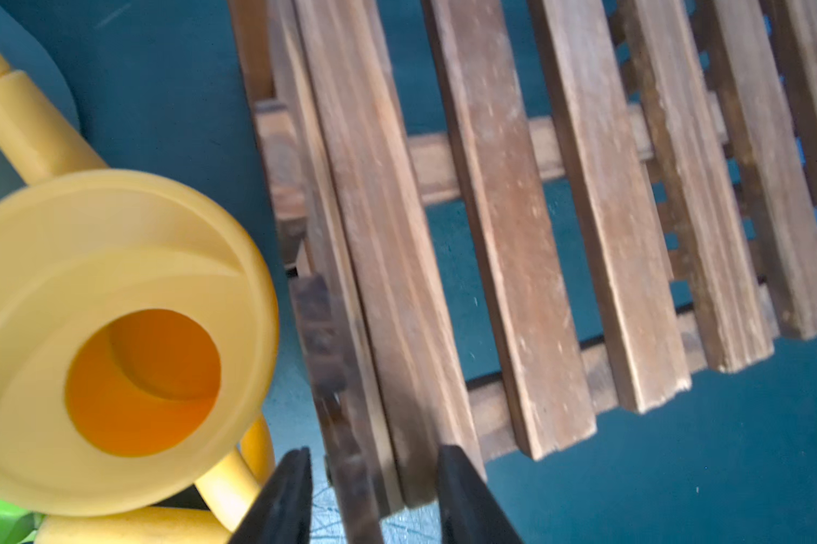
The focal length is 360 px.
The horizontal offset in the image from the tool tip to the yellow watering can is 9 cm left.
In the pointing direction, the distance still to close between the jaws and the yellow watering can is 3 cm.
